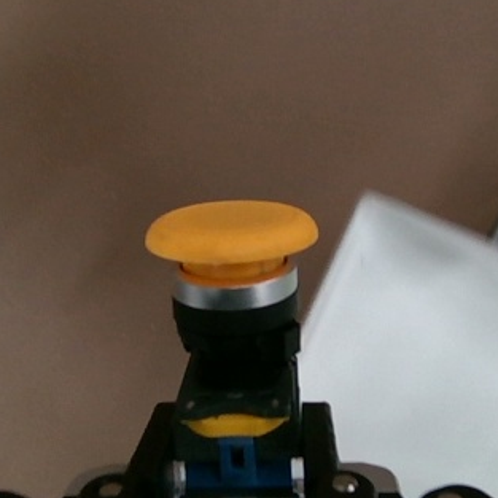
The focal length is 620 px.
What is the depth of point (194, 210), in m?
0.168
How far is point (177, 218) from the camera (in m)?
0.160
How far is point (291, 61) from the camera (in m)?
0.436
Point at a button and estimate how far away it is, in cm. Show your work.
Location: (231, 233)
Edge pixels: (145, 241), (315, 241)
Apparent span = 315 - 145 = 170 px
True span: about 4.2 cm
Depth = focal length * true span / apparent span = 620 * 4.2 / 170 = 15.3 cm
